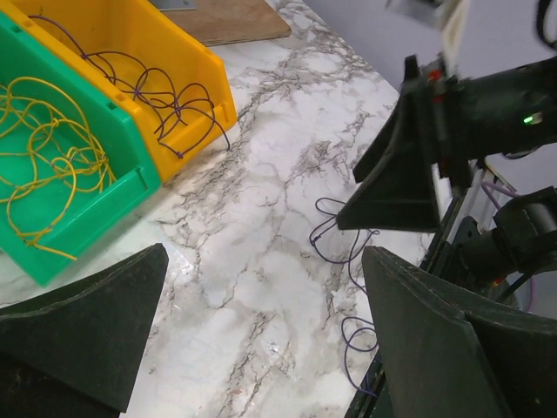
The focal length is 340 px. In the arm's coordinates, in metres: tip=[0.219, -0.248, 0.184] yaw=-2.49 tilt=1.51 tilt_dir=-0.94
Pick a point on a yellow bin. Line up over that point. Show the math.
Yellow bin: at (128, 26)
Going straight down, the gripper lands at: (183, 349)
Gap right in the picture ≈ -0.123 m
Gap up in the picture ≈ 0.286 m
Picture right, in the arm's axes = (cos(yaw), sin(yaw)) = (cos(-2.49), sin(-2.49)) = (-0.795, -0.606)
Picture up, in the arm's axes = (-sin(yaw), cos(yaw)) = (0.606, -0.795)
Move = gap right × picture right + gap up × picture up = -0.123 × (-0.795, -0.606) + 0.286 × (0.606, -0.795) = (0.271, -0.153) m
Goal = tip + move = (0.219, -0.248) + (0.271, -0.153) = (0.490, -0.401) m
Length of the move = √(0.271² + (-0.153)²) = 0.311 m
Lined up before the move (within 0.02 m)? 0.311 ≥ 0.02, so no
